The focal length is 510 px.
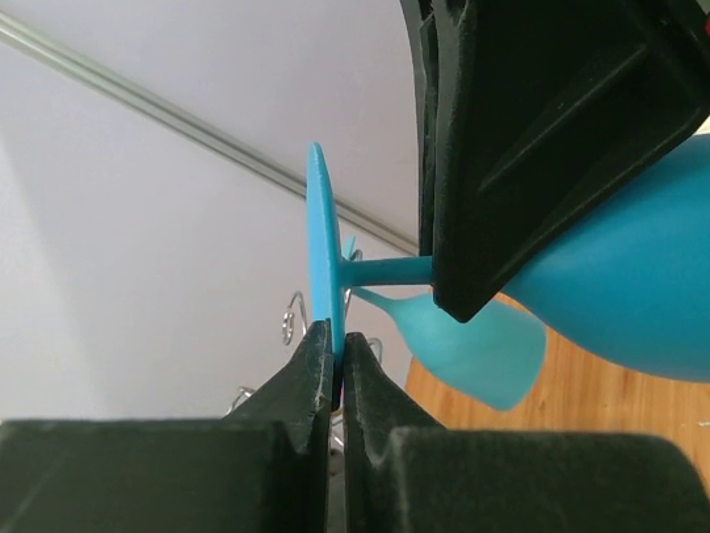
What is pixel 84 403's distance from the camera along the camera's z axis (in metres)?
0.709

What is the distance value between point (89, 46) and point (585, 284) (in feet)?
2.894

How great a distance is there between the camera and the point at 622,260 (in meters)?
0.132

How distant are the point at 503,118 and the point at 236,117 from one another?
2.554 ft

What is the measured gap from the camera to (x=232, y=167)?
91.7cm

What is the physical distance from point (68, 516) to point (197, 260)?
84.7 centimetres

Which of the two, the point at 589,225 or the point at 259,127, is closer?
the point at 589,225

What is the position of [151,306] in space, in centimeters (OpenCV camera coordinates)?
(-31.7, 6.2, 78.8)

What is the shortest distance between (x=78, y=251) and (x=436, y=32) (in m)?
0.772

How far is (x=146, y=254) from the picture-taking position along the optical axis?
0.807m

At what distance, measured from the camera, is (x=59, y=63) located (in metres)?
0.805

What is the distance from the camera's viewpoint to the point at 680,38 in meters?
0.111

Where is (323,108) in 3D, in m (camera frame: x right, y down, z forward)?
(-0.047, -0.235, 0.764)

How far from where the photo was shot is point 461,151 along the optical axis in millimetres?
126

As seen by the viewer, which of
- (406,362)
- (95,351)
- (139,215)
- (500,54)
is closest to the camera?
(500,54)

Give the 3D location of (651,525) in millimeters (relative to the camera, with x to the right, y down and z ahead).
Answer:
(18, 16, 31)

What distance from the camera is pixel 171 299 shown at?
0.803 meters

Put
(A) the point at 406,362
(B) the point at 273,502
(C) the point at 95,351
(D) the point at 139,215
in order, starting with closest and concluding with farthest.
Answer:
(B) the point at 273,502, (C) the point at 95,351, (D) the point at 139,215, (A) the point at 406,362

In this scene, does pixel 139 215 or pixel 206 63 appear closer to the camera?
pixel 206 63

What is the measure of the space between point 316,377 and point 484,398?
32.8cm

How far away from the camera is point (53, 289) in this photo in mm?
735

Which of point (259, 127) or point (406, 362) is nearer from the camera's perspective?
point (259, 127)
